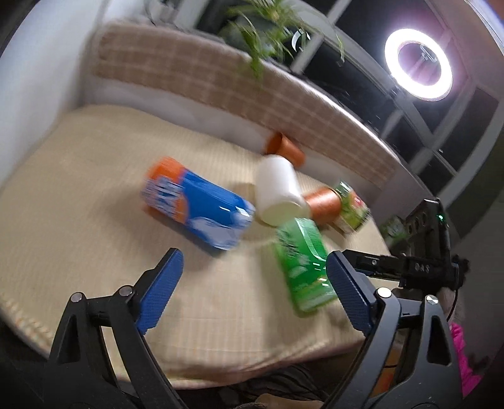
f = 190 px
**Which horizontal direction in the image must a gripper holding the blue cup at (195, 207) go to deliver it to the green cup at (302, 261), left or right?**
right

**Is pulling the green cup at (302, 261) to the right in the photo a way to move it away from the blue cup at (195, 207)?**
yes

